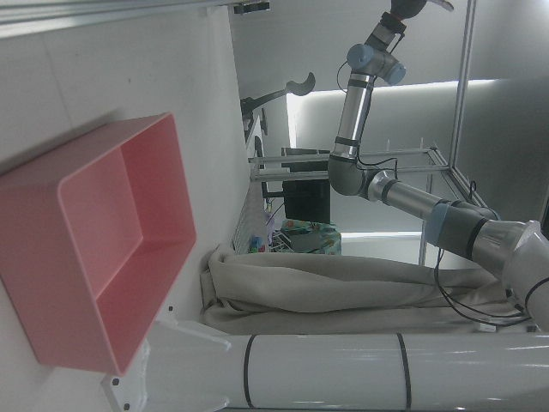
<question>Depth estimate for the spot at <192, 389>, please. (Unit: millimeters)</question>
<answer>~659 mm.</answer>
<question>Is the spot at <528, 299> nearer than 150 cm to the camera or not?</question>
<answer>Yes.</answer>
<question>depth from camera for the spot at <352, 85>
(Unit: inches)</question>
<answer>~49.8 in.</answer>
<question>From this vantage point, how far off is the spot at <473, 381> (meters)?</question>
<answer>~0.609 m.</answer>
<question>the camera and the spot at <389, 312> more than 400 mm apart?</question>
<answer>Yes.</answer>
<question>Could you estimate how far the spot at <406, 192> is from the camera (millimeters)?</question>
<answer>~1267 mm.</answer>
